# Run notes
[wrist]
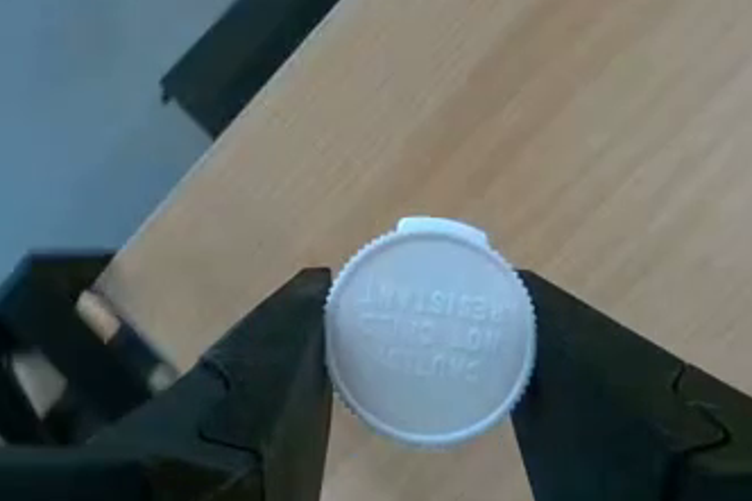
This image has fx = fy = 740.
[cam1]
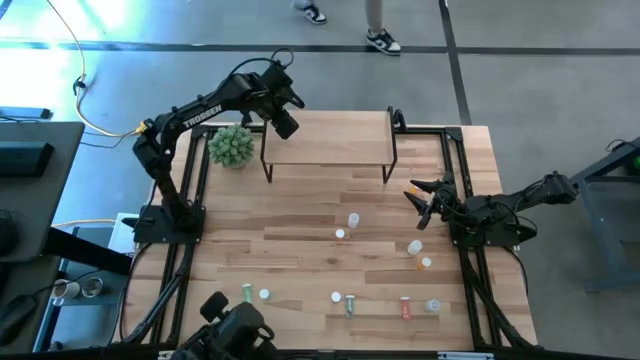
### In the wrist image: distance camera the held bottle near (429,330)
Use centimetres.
9.0 cm.

